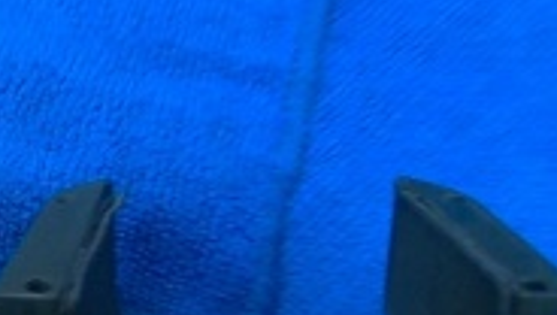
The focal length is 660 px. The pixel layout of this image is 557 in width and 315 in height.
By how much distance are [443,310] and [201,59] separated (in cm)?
7.4

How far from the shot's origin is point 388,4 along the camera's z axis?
0.534 feet

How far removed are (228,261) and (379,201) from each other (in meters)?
0.03

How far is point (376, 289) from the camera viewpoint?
0.11 meters

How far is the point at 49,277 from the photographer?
6.9cm

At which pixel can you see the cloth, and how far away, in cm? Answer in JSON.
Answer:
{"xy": [528, 13], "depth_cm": 16.6}

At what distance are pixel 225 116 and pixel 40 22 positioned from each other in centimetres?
4.6

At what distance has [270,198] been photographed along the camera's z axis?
116 mm

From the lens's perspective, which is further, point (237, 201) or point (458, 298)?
point (237, 201)

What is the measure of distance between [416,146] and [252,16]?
4.5 cm

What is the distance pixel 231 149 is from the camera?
122 mm

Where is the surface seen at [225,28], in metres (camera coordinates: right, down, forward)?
(-0.012, -0.028, 0.144)

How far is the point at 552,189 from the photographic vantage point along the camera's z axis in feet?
0.47

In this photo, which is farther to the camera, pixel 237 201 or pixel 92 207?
pixel 237 201

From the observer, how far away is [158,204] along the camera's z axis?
10.9cm

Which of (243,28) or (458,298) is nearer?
(458,298)

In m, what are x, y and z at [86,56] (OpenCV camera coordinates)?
(-0.040, -0.021, 0.135)

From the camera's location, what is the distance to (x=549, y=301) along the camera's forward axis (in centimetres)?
7.1
